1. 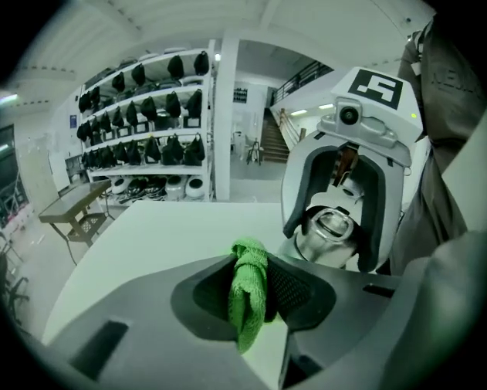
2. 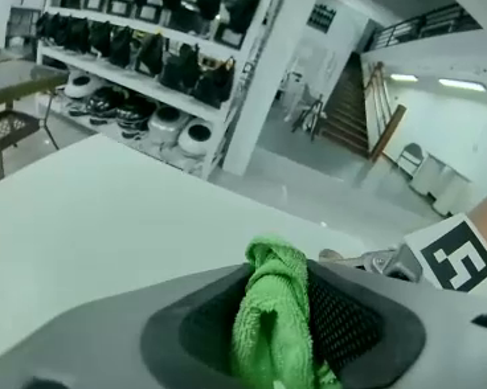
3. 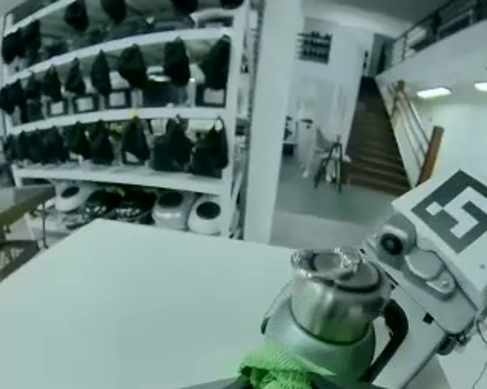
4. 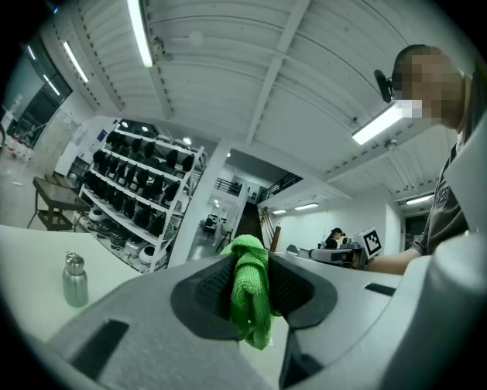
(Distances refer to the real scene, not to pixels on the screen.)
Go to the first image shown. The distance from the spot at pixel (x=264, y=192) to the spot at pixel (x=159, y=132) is 6.0 ft.
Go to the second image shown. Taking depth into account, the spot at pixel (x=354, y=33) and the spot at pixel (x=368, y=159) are 8.0 ft apart.
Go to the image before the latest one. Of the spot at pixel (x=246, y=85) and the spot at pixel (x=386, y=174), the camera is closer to the spot at pixel (x=246, y=85).
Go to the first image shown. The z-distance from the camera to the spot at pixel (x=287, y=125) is 14.2 ft.
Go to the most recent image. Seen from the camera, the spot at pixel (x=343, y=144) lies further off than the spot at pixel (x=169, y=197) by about 0.7 ft.
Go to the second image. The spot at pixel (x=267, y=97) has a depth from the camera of 5.2 ft.
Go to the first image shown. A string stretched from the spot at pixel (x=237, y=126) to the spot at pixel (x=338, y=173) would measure 23.3 ft.
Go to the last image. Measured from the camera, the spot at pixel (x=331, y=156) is 6.4 ft away.
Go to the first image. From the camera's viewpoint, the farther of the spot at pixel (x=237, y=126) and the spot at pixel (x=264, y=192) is the spot at pixel (x=237, y=126).
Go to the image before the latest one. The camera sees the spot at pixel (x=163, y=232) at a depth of 1.4 ft.
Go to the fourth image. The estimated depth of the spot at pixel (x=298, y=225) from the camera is 15.2 ft.
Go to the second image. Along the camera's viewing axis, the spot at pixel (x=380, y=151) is 11.0 ft out.
